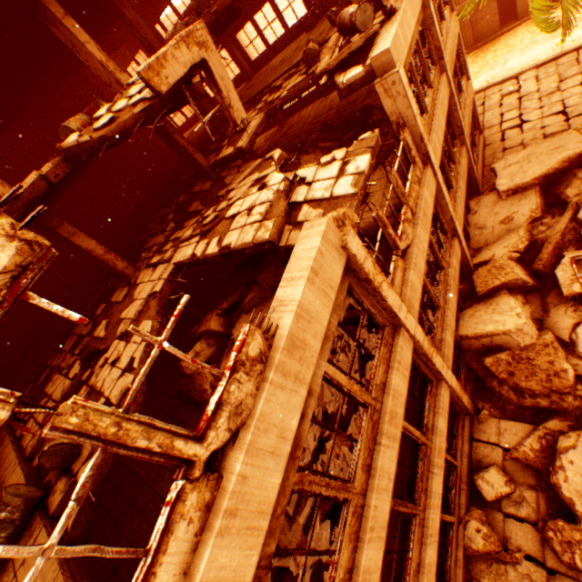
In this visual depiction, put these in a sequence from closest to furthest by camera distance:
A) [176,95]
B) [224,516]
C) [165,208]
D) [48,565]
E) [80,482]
[80,482] → [224,516] → [48,565] → [176,95] → [165,208]

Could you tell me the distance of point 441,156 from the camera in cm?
970

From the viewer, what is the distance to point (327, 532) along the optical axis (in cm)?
470

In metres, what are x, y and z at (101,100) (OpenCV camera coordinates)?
(-6.11, -6.14, 9.38)

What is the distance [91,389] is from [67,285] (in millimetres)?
10252

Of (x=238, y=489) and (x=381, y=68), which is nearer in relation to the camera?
(x=238, y=489)

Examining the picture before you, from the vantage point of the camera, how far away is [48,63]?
1105 cm

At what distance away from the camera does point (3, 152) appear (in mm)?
12562

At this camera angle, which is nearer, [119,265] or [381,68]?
[381,68]

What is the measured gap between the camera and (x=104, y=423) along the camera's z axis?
2.04m

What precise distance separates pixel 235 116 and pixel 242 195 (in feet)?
5.85

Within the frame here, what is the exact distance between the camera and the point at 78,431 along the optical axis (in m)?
1.98

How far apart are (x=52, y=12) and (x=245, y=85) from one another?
1095 centimetres

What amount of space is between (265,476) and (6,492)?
4399 millimetres

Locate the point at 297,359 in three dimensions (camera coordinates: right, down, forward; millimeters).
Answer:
(80, 806, 3418)

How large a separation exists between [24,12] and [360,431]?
511 inches

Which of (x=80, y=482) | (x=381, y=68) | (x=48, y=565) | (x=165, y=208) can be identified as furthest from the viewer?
(x=165, y=208)

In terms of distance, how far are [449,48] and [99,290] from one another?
16043 mm

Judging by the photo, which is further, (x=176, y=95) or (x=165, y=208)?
(x=165, y=208)

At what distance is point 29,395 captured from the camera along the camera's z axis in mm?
8641

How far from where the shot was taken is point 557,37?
18.2 m

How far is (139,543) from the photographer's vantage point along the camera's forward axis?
691cm

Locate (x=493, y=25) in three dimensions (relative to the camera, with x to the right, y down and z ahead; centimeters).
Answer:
(1519, -1997, 2184)
